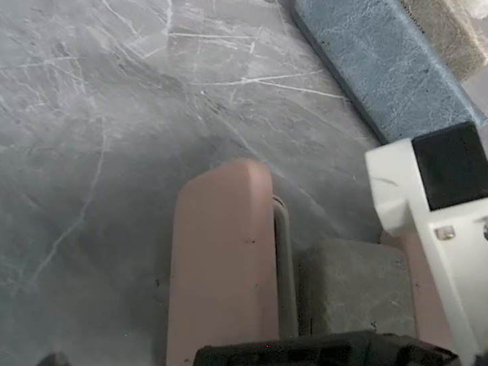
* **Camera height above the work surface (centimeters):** 27.3
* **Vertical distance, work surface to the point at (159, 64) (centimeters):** 0.0
